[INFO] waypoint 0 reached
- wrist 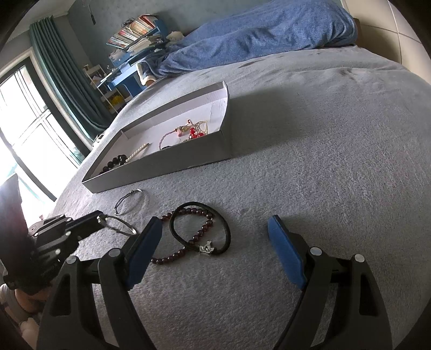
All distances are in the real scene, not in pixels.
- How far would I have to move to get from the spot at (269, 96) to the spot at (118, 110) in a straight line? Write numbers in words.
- eighty-nine inches
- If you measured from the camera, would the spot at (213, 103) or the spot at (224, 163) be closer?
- the spot at (224, 163)
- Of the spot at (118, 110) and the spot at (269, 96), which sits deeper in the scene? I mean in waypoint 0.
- the spot at (118, 110)
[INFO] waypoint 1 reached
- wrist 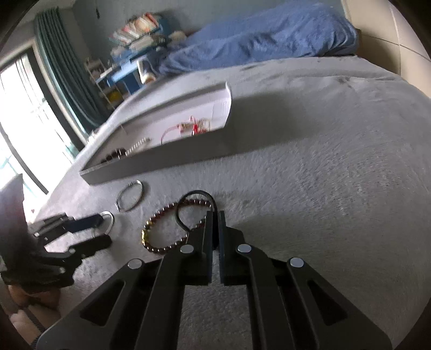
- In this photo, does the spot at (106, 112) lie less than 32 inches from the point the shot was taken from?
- no
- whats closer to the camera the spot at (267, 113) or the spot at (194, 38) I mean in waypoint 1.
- the spot at (267, 113)
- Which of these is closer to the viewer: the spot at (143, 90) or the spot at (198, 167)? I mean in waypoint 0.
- the spot at (198, 167)
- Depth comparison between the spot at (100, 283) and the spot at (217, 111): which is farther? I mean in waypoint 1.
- the spot at (217, 111)
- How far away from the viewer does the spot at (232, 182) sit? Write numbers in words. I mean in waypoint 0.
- six inches
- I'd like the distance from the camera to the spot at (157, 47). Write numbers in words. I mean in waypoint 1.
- forty-one inches
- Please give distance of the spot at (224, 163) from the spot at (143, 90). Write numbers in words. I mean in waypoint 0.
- eighty-three inches
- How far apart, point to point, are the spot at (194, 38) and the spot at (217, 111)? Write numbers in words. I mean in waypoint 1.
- forty-five inches
